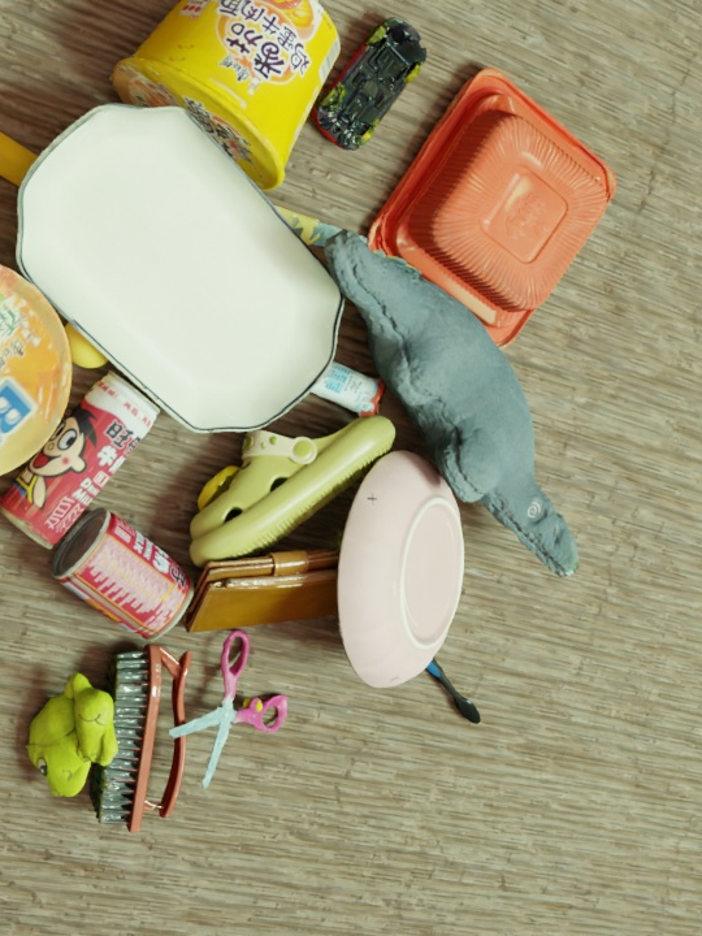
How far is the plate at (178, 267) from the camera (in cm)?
86.1
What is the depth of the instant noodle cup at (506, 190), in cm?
95.8
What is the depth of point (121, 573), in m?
0.88
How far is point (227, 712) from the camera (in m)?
0.97
